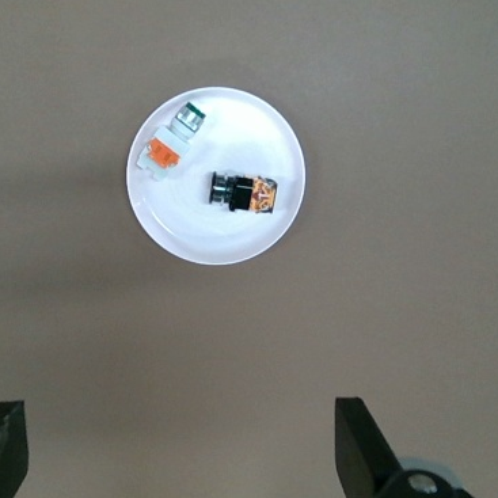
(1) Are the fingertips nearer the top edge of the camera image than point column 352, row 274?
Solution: No
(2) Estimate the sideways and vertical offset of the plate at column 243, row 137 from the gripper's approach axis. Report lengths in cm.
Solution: 4.4 cm to the right, 9.8 cm up
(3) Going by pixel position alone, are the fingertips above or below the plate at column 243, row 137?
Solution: Below
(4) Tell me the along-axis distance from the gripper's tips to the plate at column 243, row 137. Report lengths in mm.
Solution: About 398 mm
